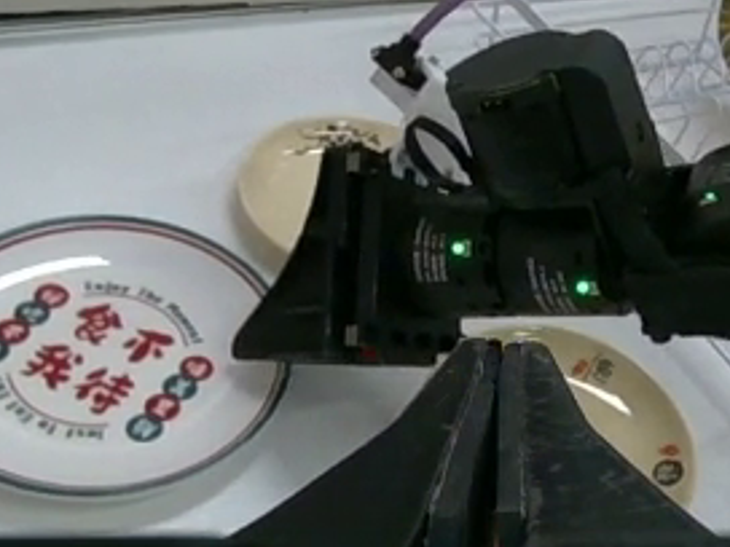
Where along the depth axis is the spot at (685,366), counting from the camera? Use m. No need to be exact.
roughly 0.62 m
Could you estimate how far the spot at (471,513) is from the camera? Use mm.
roughly 99 mm
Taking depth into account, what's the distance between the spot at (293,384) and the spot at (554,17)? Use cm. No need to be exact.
roughly 50 cm
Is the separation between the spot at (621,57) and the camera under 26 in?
yep
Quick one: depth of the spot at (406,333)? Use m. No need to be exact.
roughly 0.48 m
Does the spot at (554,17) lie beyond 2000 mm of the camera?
nope
